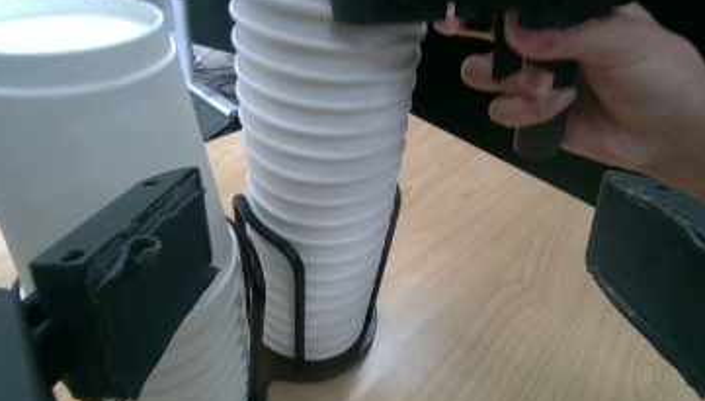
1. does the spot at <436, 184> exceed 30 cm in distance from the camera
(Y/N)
Y
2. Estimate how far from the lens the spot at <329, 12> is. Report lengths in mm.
148 mm
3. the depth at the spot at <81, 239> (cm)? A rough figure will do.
7 cm
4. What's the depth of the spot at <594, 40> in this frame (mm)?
157 mm
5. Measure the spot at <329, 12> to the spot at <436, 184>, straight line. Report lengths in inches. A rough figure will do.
15 in
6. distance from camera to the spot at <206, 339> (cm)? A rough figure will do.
19 cm
